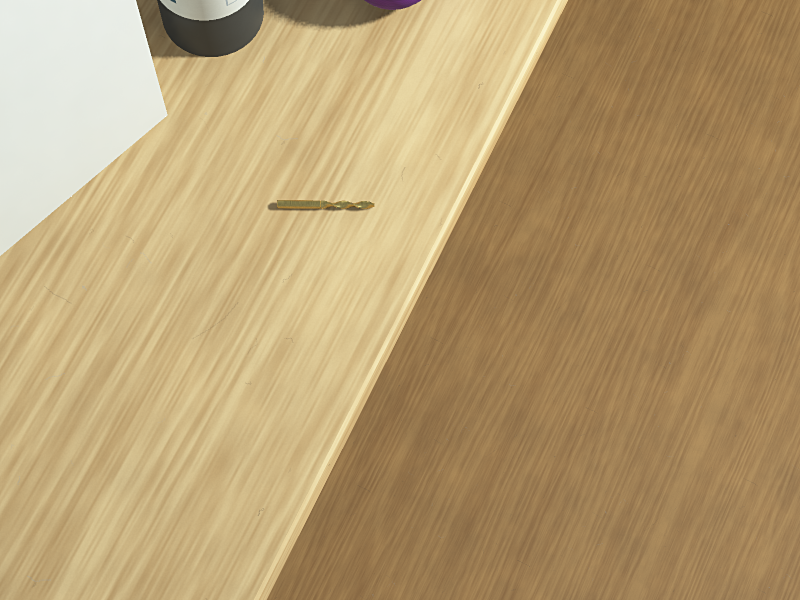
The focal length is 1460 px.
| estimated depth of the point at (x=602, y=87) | 180.7 centimeters |
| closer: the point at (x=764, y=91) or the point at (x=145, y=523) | the point at (x=145, y=523) |
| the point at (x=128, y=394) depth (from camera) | 77.7 centimeters |
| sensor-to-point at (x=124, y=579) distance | 74.2 centimeters |
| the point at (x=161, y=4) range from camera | 82.2 centimeters |
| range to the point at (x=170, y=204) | 81.7 centimeters |
